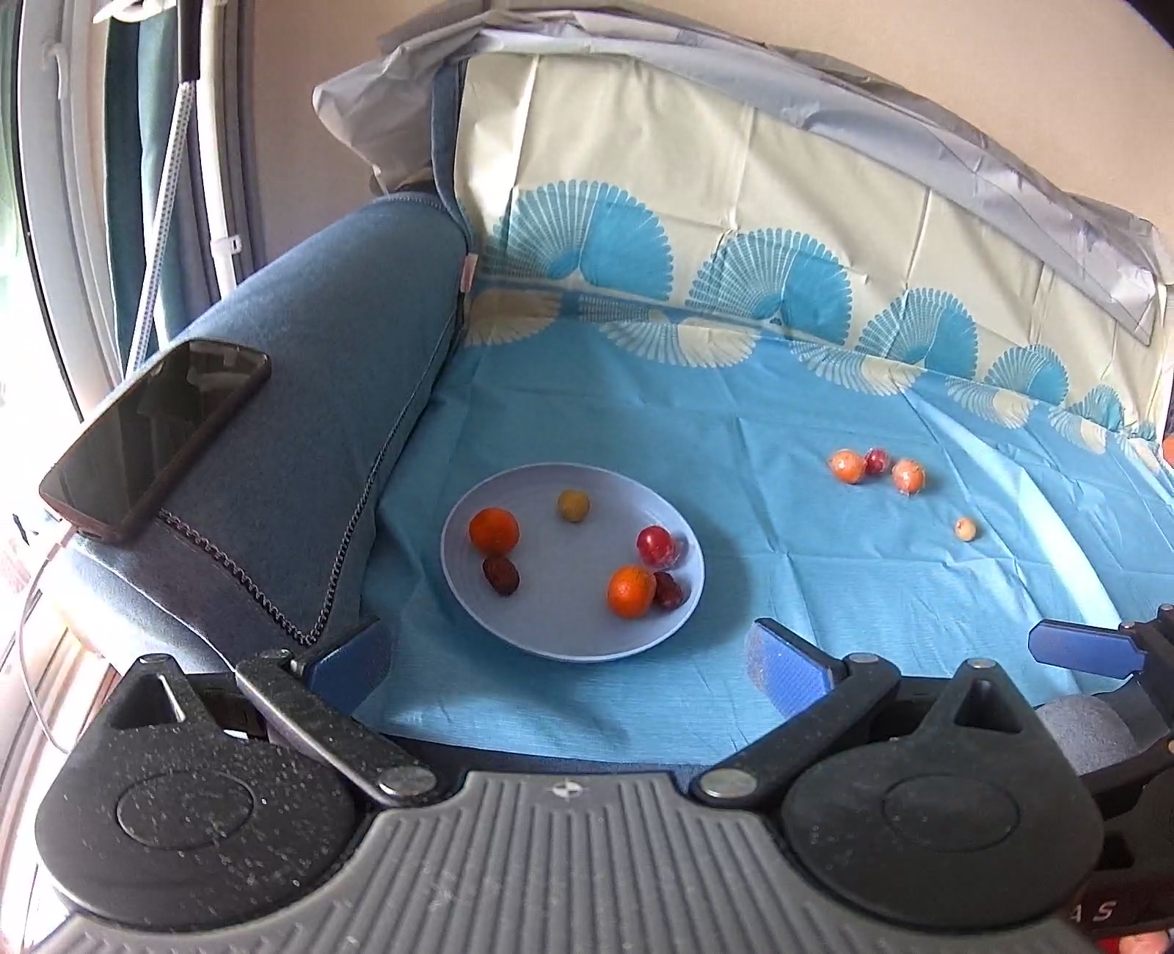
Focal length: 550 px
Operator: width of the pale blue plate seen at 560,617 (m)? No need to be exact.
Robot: 0.20 metres
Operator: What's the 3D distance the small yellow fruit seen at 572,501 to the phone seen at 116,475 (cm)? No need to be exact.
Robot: 34 centimetres
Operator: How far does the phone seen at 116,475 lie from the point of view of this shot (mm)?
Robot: 203 millimetres
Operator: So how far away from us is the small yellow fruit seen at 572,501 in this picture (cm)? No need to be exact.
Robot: 45 centimetres
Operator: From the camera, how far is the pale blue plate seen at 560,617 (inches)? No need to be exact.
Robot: 15 inches
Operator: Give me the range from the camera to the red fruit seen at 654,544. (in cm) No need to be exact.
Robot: 42 centimetres
